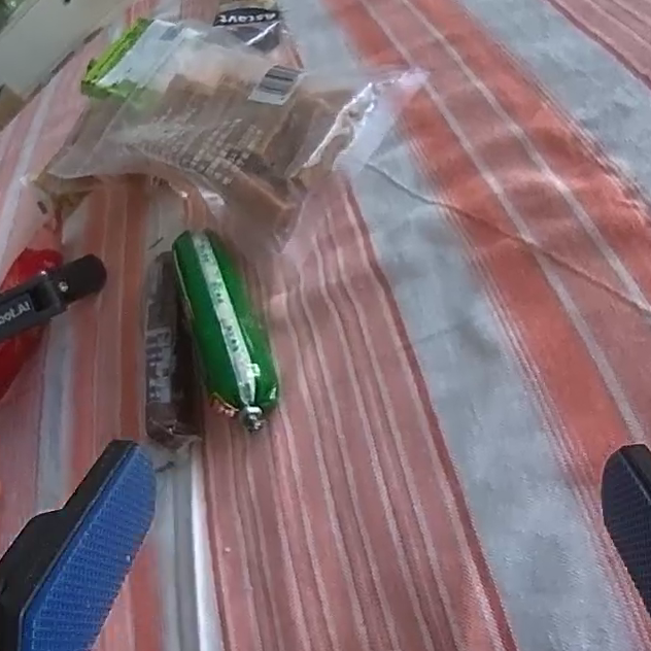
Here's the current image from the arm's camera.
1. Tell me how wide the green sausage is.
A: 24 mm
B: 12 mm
A
